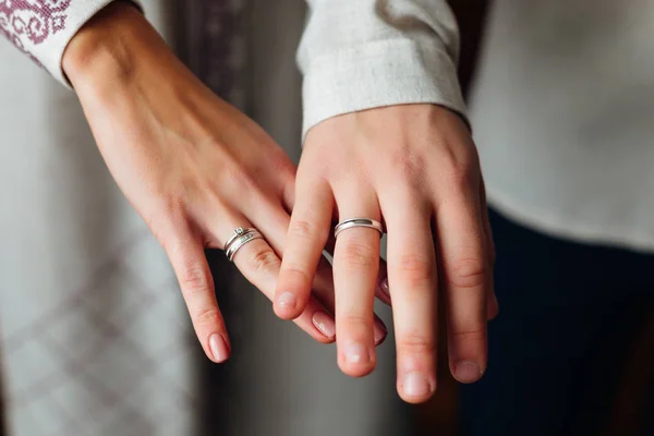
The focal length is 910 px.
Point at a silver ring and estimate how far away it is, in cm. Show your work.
Pixel: (358, 223)
Opposite edges: (334, 228), (380, 225)
Apparent size = √((380 − 334)² + (228 − 225)²) = 46 px
Physical size ≈ 2.0 cm
Depth = focal length × physical size ÷ apparent size = 910 × 2.0 ÷ 46 = 39.6 cm
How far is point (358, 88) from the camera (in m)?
0.410
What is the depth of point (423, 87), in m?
0.407
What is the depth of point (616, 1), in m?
0.514
